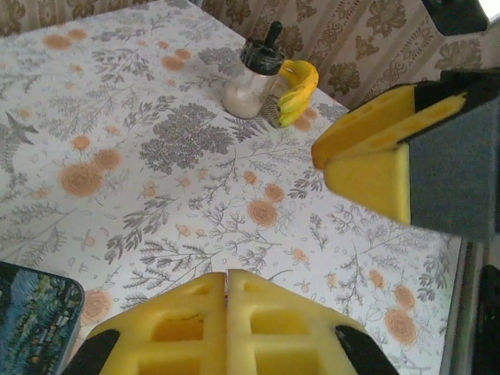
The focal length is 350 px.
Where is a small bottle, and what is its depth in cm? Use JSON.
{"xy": [247, 91], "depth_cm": 50.9}
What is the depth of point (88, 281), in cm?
32.0
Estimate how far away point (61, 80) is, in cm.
48.1
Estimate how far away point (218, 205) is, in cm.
42.4
